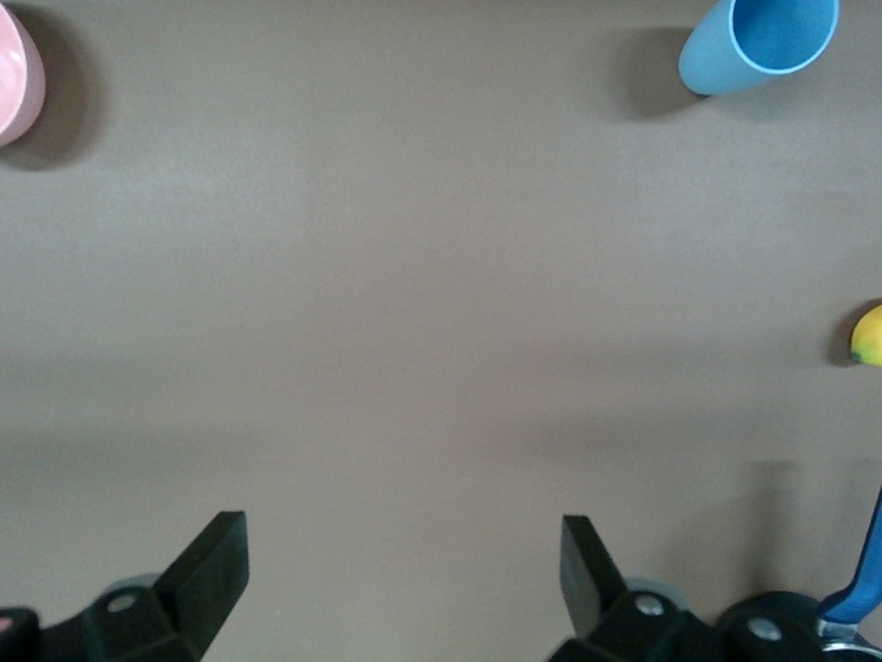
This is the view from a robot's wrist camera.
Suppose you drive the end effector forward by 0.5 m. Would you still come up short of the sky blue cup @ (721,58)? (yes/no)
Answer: No.
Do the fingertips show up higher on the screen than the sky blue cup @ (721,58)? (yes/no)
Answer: No.
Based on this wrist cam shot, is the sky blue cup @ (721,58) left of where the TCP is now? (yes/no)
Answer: No.
